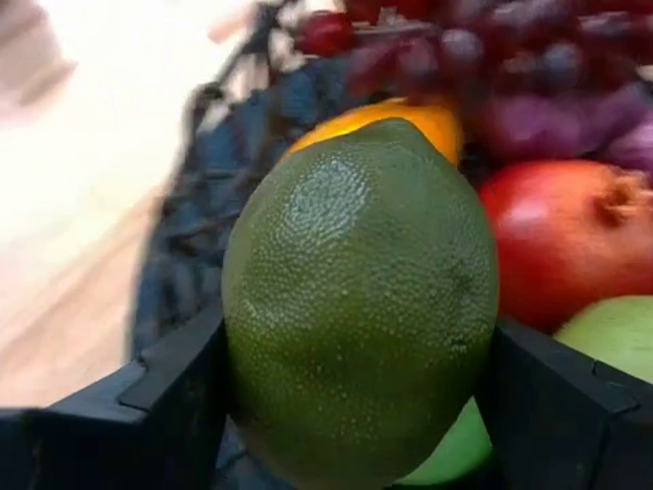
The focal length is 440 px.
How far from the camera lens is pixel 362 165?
0.086 meters

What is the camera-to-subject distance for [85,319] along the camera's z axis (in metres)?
0.223

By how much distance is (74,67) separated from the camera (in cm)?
26.7

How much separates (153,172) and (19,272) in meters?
0.087

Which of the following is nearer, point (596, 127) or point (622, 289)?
point (622, 289)

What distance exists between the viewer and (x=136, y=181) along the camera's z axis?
248 millimetres

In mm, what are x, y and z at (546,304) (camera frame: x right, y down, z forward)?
(79, 21, 160)

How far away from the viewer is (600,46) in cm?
18.2

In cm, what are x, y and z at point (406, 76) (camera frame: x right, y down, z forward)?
(3.3, -6.9, 18.3)

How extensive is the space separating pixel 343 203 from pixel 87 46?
27.0cm

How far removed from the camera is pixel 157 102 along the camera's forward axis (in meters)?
0.265

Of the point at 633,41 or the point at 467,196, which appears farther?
the point at 633,41

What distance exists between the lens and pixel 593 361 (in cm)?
7.5

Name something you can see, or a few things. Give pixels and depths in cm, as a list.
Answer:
- pebbly dark-green lime (359,305): 7.8 cm

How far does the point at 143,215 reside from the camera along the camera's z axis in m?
0.243

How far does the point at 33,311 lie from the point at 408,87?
214 mm

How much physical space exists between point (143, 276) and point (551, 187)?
7.63 inches
